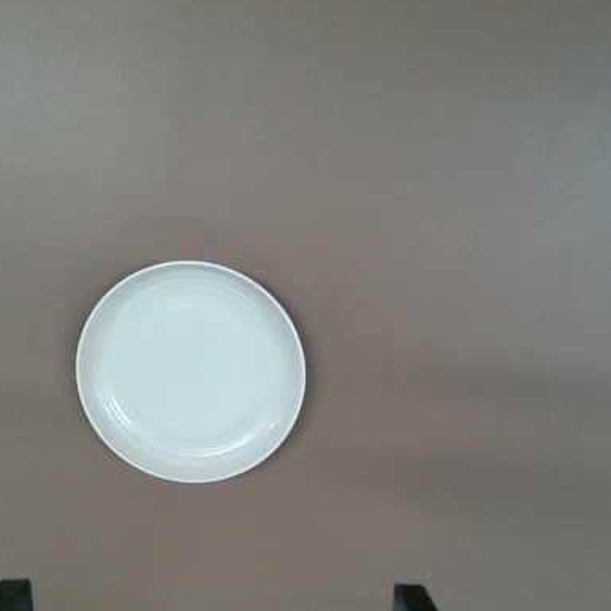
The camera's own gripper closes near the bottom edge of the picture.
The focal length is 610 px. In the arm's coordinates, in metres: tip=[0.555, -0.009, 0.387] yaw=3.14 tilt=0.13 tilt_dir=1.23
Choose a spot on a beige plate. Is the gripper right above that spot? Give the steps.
Beige plate: at (190, 372)
Where the gripper would land: (261, 338)
Error right in the image ≈ -0.064 m
Error up in the image ≈ -0.032 m
Image right, in the arm's axes = (cos(yaw), sin(yaw)) = (cos(3.14), sin(3.14)) = (-1.000, 0.002)
Image up, in the arm's axes = (-sin(yaw), cos(yaw)) = (-0.002, -1.000)
Move = error right · image right + error up · image up = -0.064 · (-1.000, 0.002) + (-0.032) · (-0.002, -1.000) = (0.064, 0.032) m
Goal = tip + move = (0.555, -0.009) + (0.064, 0.032) = (0.619, 0.023) m
Distance to move = √(0.064² + 0.032²) = 0.072 m
Lined up (within 0.02 m)? 0.072 ≥ 0.02, so no
